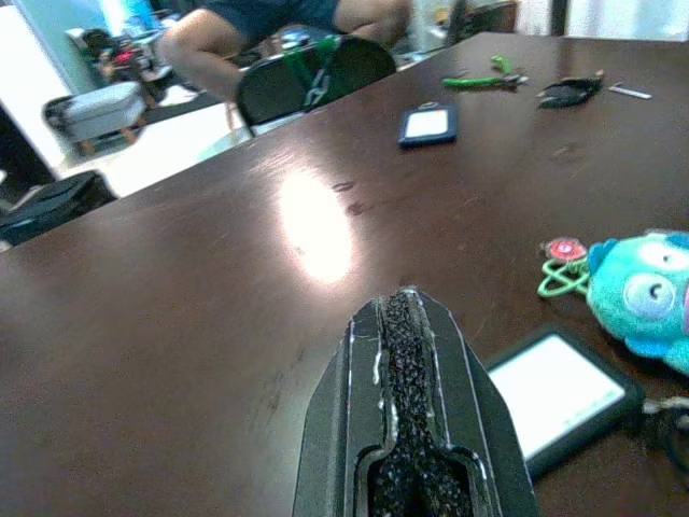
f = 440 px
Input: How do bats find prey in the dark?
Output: Many bats use echolocation, making calls and listening for the echoes.
Input: quick check: the card holder at <554, 389> or the spot at pixel <518, 101> closer to cam?
Output: The card holder at <554, 389>
Input: Relative to the camera, is the spot at pixel <420, 433> farther off than the spot at pixel <322, 238>?
Output: No
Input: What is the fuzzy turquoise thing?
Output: A small plush toy
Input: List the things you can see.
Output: Table, plush toy, two dark card holders, green item, small black item, small pale stick, chair, person's legs, gripper
Input: how much further is the spot at pixel <593, 149> than the spot at pixel <282, 315> from the cam
A rough figure will do.
Output: Roughly 7 centimetres
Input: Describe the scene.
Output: A gripper reaches over a dark brown, shiny table with a turquoise plush toy and two dark card holders with white faces on it. Some small green and black items lie farther back. Behind the table are a chair and a person's bare legs in dark shorts.
Input: Out of the spot at pixel <219, 354> and the spot at pixel <317, 68>, which one is the farther away?
Output: The spot at pixel <317, 68>
